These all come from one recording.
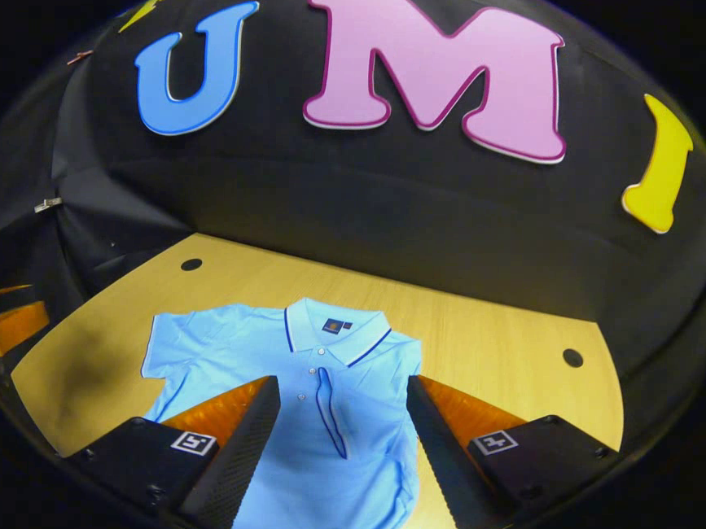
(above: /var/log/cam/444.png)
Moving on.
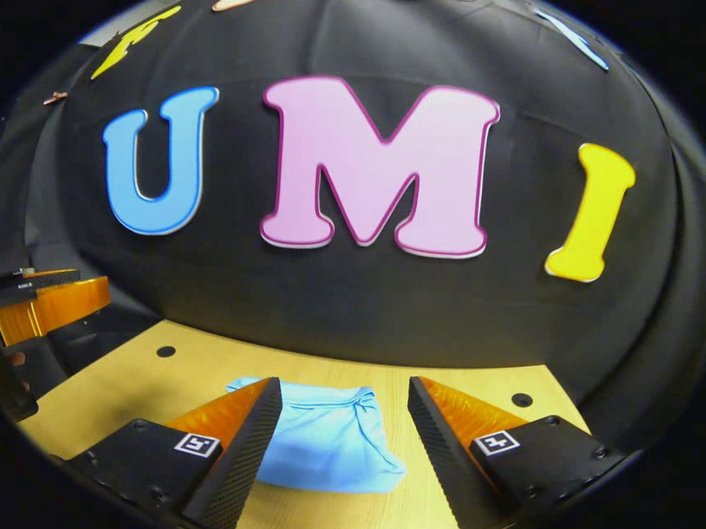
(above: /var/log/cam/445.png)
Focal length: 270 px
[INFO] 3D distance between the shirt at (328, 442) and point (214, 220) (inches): 18.4
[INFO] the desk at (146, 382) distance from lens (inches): 14.9
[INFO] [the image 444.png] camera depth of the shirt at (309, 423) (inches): 10.2
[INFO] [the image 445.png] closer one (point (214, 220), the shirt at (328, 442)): shirt at (328, 442)
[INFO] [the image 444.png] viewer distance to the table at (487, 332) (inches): 16.5
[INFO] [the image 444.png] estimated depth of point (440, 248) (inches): 17.0
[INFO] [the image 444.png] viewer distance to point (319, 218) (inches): 18.4
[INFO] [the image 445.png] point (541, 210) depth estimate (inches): 13.6
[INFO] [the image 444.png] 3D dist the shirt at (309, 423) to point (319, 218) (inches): 14.8
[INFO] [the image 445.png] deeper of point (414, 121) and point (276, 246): point (276, 246)
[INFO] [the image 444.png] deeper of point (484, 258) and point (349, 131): point (484, 258)
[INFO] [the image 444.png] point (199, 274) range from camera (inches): 20.4
